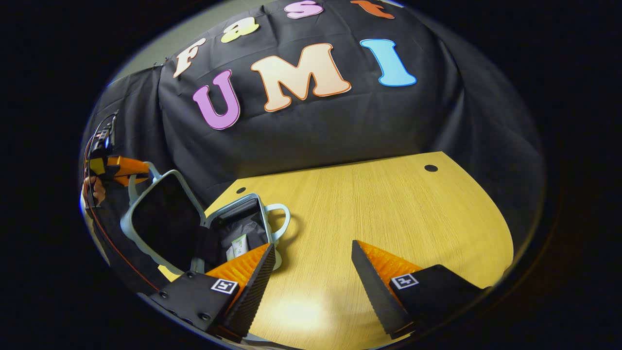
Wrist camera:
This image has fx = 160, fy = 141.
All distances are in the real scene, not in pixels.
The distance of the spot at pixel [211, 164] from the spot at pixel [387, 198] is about 0.930 meters.
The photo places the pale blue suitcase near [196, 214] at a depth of 0.403 meters.
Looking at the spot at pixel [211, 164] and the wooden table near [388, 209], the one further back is the spot at pixel [211, 164].
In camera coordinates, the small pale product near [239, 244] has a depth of 0.368 meters.
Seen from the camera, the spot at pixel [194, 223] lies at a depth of 0.367 meters.
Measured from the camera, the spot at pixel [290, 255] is 0.342 meters away.
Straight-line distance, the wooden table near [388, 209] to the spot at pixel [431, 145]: 0.484 meters.
